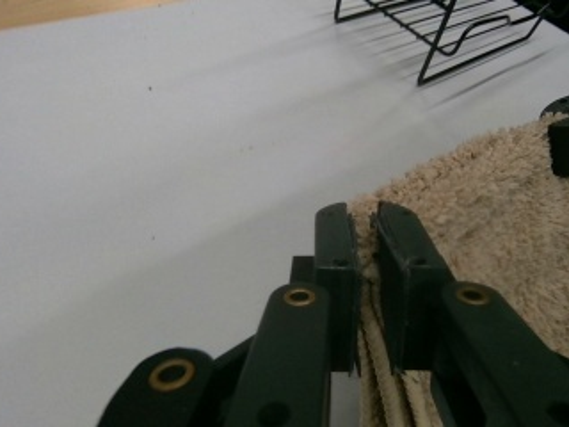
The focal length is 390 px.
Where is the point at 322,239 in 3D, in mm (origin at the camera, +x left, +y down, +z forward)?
(-9, 6, 87)

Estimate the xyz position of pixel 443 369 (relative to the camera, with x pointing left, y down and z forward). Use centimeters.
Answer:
(-2.9, 2.8, 6.7)

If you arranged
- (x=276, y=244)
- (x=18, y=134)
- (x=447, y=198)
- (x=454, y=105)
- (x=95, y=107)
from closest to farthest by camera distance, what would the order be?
1. (x=447, y=198)
2. (x=276, y=244)
3. (x=18, y=134)
4. (x=95, y=107)
5. (x=454, y=105)

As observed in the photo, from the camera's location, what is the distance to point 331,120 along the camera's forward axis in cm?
27.5

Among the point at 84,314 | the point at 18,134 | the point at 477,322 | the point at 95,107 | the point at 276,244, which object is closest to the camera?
the point at 477,322

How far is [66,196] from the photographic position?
0.210 metres

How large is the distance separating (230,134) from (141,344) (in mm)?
137

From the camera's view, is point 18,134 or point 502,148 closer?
point 502,148

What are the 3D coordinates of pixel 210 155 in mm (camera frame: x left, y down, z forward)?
(44, -35, 240)

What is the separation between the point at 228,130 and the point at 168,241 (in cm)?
8.9

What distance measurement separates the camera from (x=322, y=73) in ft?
1.008

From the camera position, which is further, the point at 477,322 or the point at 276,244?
the point at 276,244

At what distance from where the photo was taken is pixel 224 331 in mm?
176

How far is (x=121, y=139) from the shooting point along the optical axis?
0.239 m

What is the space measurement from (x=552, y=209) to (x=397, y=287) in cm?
9.5

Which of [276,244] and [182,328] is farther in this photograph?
[276,244]

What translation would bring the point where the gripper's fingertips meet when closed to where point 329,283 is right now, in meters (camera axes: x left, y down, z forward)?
(0.012, 0.006, -0.035)

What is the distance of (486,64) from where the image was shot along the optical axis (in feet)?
1.162

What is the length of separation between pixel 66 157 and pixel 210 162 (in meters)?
0.078

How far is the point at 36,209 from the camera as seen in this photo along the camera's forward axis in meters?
0.204

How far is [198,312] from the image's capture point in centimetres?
18.1

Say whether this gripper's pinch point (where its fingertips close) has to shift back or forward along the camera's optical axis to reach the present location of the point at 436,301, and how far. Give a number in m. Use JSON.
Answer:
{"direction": "back", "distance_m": 0.042}

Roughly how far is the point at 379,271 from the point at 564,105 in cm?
11.0

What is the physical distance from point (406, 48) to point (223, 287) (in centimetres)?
28.8

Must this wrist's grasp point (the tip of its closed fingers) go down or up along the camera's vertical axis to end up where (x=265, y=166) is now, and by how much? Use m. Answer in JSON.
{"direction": "up", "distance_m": 0.037}

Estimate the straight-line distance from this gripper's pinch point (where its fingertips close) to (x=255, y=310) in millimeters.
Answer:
88

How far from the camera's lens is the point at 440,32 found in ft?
0.914
